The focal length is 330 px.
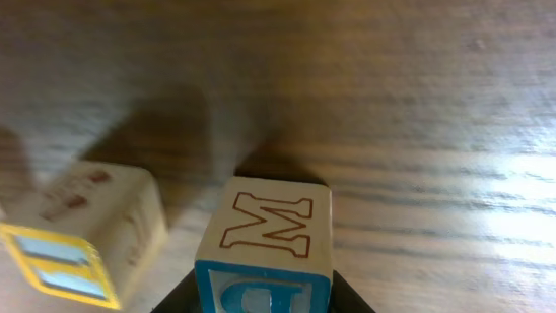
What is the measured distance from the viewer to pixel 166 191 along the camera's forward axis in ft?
0.34

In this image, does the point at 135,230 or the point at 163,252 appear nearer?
the point at 135,230

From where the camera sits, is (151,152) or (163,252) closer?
(151,152)

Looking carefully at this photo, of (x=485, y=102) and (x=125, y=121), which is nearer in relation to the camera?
(x=485, y=102)

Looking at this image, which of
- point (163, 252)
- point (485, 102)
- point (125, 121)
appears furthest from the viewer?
point (163, 252)

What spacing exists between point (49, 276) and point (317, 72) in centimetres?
9.4

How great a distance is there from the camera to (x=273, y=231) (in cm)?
7.9

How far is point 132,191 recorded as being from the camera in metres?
0.10

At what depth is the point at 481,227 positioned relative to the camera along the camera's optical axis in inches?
3.51

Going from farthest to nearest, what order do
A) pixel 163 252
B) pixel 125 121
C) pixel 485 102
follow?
pixel 163 252 > pixel 125 121 > pixel 485 102

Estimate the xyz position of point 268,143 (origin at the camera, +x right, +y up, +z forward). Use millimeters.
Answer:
(-3, 3, 88)

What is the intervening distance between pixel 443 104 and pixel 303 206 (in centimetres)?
4.0

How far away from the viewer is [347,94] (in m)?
0.08

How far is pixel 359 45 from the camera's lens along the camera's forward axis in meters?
0.07

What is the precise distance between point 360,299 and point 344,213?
0.03 metres

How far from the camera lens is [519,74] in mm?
68

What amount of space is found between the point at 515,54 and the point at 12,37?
0.393 ft

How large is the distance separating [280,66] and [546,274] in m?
0.09

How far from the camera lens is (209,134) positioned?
0.09 m

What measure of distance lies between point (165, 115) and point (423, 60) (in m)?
0.07

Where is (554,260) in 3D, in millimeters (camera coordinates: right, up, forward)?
(74, -28, 90)

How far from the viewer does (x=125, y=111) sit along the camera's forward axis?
9.1cm

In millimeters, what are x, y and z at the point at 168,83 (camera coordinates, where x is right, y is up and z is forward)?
(-28, 19, 84)
